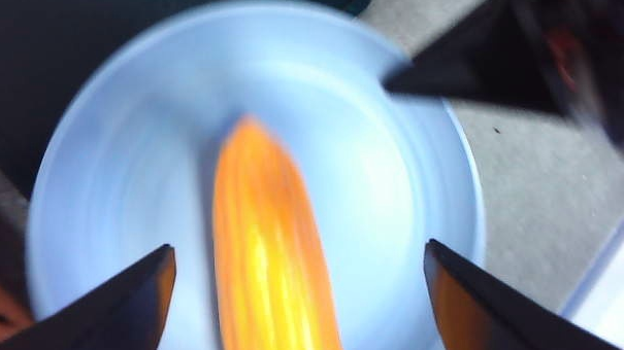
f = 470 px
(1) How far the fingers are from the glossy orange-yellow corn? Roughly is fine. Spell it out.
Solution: nine centimetres
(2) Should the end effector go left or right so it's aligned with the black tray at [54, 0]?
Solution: left
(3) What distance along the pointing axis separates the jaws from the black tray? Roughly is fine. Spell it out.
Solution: nineteen centimetres
